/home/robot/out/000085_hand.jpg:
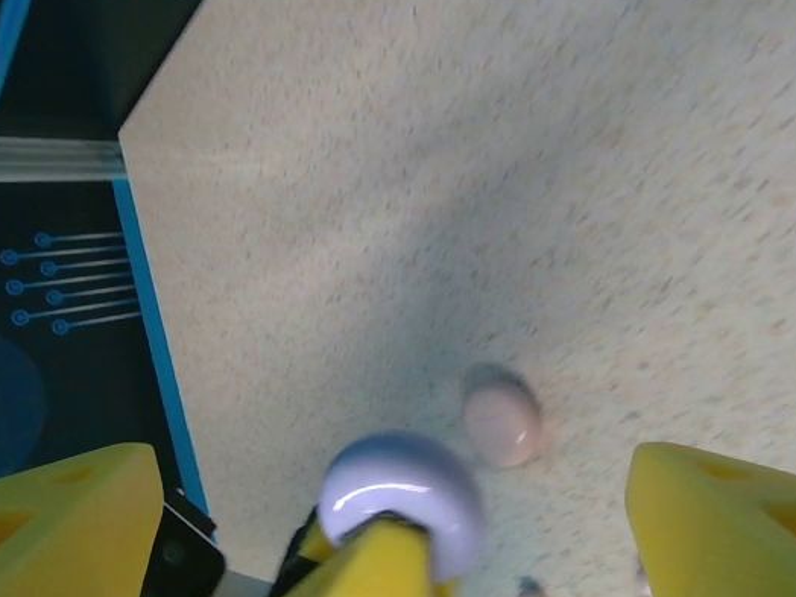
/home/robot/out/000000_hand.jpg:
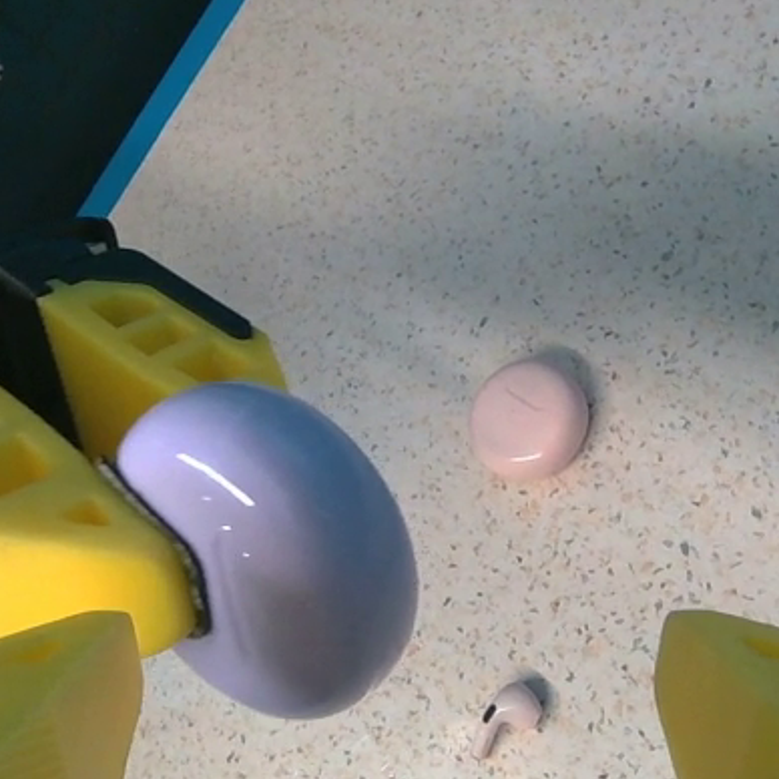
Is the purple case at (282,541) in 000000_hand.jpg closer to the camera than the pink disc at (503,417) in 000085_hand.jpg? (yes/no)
Yes.

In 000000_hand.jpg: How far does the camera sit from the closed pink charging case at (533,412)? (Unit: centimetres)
30.5 cm.

